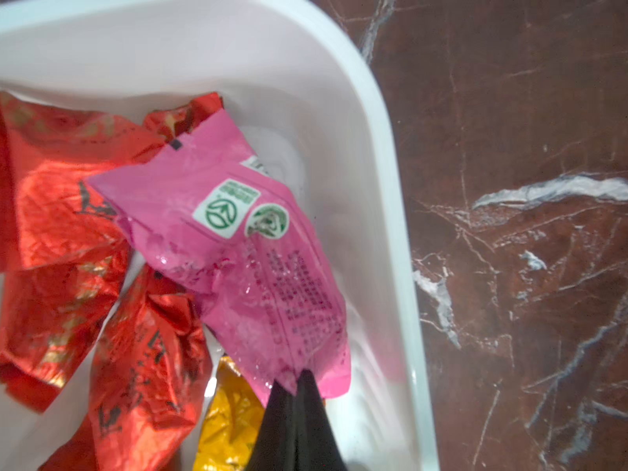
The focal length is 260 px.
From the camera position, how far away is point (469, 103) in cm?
14.1

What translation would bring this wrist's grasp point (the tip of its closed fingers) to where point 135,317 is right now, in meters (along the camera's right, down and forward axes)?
(-0.064, -0.019, 0.006)

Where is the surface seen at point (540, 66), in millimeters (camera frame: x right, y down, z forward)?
(113, -80, 143)

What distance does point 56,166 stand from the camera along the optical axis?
0.245ft

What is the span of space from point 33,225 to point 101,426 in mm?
74

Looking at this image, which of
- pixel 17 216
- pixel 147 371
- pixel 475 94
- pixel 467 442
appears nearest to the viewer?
pixel 17 216

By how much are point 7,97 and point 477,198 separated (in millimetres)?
195

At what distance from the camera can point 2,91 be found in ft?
0.235

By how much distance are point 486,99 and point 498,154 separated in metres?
0.027

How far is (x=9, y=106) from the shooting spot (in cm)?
7.1

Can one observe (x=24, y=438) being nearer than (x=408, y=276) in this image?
No

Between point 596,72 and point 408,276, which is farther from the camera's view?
point 596,72

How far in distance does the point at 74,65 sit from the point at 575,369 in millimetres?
268

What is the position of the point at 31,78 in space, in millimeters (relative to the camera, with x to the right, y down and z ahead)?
(-87, -45, 74)

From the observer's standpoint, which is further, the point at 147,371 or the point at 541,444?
the point at 541,444

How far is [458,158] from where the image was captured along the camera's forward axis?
144 mm

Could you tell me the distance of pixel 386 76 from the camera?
0.444 ft

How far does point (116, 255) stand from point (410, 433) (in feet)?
0.437

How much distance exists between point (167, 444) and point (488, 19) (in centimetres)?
22.8

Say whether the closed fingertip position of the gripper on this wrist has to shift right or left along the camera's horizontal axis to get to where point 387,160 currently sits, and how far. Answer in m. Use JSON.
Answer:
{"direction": "right", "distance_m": 0.027}

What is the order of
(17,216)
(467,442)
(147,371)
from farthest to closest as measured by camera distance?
(467,442)
(147,371)
(17,216)

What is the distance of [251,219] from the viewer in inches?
3.25

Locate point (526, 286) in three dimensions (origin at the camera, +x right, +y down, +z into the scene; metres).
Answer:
(0.116, 0.026, 0.156)

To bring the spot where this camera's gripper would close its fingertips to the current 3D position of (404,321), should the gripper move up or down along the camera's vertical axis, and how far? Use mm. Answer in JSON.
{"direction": "up", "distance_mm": 26}

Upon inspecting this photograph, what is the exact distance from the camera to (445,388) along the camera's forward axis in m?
0.159

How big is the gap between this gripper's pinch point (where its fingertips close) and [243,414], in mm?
33

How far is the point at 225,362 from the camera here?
0.113 m
